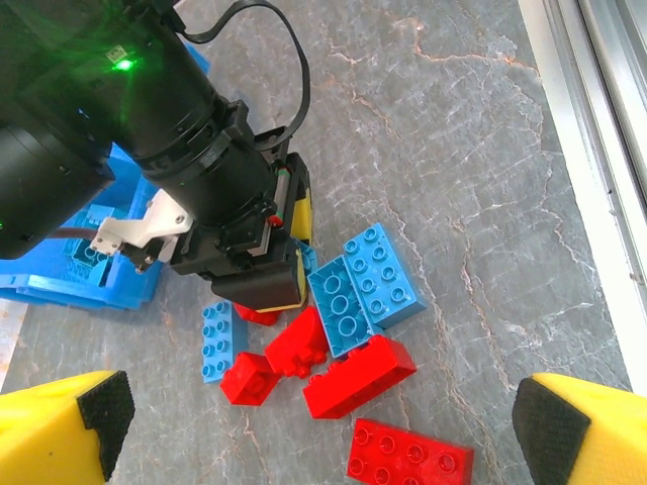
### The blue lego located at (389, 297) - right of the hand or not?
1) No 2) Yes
2

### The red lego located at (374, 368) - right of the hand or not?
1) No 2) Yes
2

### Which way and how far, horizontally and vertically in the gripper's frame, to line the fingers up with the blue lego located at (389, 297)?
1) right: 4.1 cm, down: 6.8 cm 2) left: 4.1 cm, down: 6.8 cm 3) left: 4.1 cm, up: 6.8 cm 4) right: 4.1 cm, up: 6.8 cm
1

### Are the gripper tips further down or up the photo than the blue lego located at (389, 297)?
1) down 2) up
1

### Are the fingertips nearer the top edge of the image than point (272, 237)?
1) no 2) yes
1

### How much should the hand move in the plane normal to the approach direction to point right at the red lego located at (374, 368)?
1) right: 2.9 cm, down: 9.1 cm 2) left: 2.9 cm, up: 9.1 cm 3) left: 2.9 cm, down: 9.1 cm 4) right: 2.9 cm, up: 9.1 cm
1

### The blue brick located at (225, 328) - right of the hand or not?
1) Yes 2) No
2

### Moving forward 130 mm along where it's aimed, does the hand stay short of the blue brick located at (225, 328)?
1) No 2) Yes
2

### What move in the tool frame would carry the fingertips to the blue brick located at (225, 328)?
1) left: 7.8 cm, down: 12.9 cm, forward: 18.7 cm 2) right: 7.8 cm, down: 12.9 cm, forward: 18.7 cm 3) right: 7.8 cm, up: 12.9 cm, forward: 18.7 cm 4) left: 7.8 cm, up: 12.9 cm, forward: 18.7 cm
1

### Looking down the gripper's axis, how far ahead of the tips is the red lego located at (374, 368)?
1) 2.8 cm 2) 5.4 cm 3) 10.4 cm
3

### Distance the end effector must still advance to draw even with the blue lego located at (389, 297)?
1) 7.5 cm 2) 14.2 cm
2

